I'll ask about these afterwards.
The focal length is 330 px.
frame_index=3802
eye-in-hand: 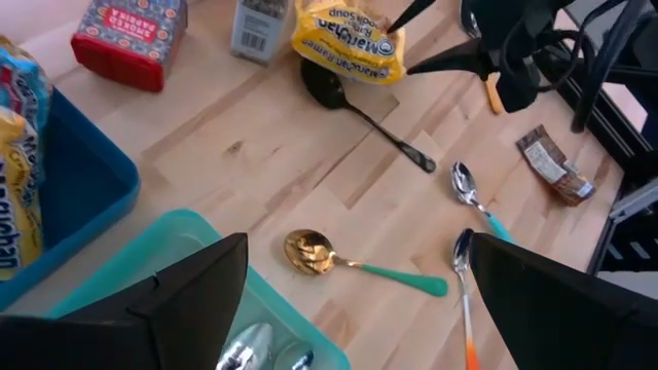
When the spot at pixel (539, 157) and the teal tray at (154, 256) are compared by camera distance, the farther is the spot at pixel (539, 157).
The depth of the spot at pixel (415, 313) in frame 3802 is 36cm.
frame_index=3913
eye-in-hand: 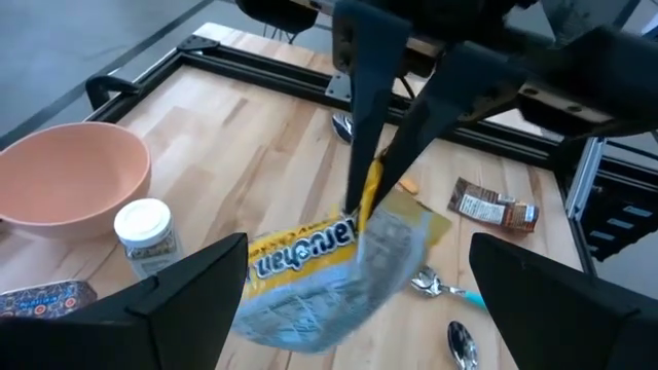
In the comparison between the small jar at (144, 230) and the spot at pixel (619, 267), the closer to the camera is the small jar at (144, 230).
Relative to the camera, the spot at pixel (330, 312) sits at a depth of 14cm.
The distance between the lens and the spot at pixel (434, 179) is 54cm.
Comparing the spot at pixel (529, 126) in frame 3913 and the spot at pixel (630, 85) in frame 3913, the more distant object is the spot at pixel (529, 126) in frame 3913.
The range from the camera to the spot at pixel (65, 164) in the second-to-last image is 27cm.
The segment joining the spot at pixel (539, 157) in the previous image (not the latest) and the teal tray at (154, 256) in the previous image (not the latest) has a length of 51cm.
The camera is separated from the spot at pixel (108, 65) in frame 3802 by 28cm.
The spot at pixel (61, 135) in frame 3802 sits 27cm from the camera.
